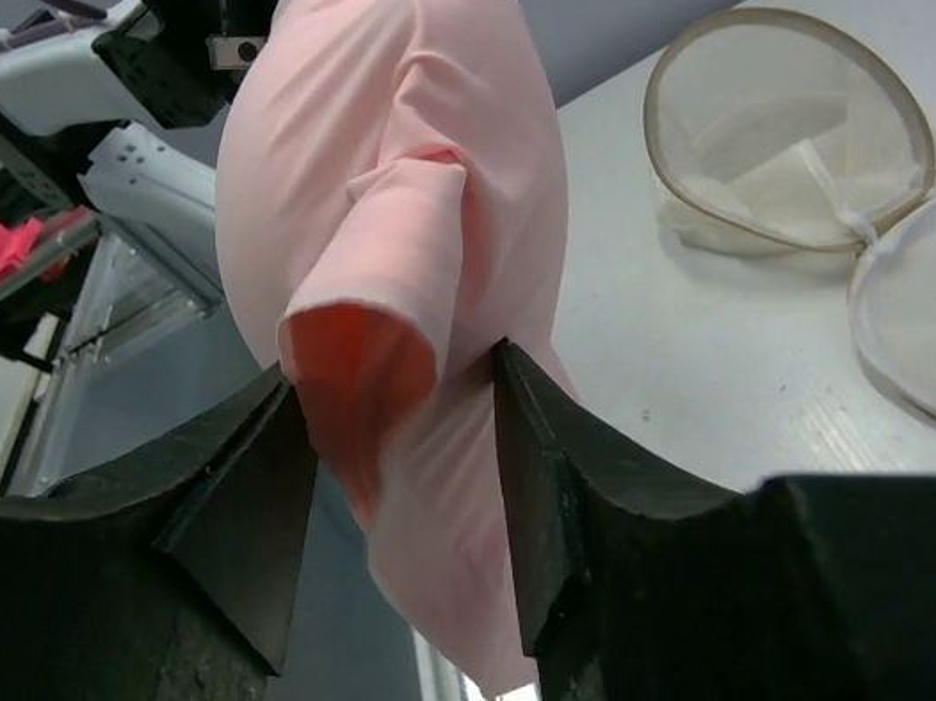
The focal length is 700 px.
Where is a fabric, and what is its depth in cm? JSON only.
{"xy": [392, 194], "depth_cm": 12.3}
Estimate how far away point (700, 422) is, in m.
0.433
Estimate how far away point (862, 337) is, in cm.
40.2
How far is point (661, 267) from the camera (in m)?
0.531
